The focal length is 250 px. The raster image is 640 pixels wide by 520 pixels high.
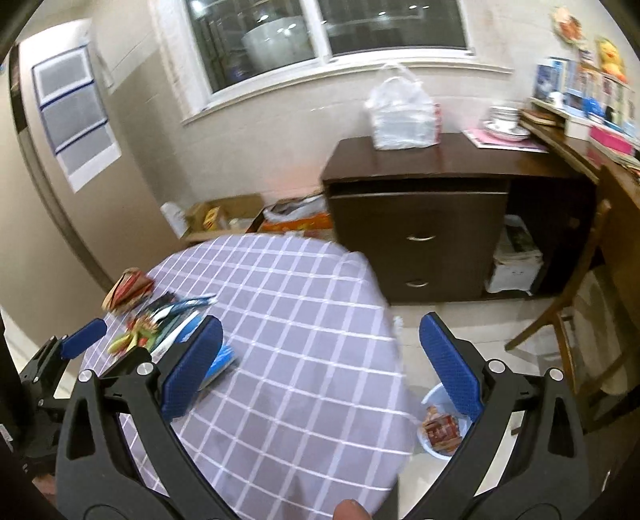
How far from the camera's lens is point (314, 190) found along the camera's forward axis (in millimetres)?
1233

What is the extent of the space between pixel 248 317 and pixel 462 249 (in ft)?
2.372

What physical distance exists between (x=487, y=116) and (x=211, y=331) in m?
1.164

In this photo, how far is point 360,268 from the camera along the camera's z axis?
336 millimetres

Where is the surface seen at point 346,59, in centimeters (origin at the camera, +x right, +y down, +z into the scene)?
(10.5, -80.7, 83.6)

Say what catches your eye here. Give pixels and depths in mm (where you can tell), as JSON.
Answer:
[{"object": "white plastic bag", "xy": [400, 116], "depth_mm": 702}, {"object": "wooden chair", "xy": [580, 328]}, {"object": "dark wooden cabinet", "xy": [420, 224], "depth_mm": 716}, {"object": "pale blue bin", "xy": [440, 428]}, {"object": "blue wrapper", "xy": [220, 360]}]

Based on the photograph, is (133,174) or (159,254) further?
(159,254)

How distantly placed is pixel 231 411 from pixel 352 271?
0.748 feet

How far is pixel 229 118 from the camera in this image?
1044 mm

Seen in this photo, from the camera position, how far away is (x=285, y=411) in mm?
200

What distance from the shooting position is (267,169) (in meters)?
1.210

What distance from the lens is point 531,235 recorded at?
0.817m

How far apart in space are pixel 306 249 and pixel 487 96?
99.8 cm

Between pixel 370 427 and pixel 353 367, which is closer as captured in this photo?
pixel 370 427

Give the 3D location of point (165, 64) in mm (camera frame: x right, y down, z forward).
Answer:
(-823, -962, 831)

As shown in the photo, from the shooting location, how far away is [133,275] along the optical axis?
0.338 meters

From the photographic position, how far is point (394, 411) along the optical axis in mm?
179
